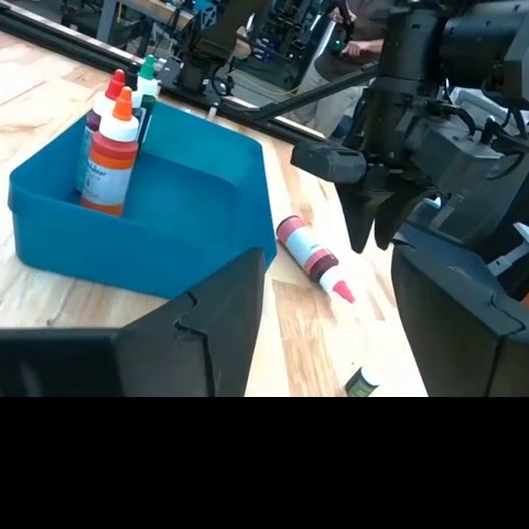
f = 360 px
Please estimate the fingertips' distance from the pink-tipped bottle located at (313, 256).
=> 277 millimeters
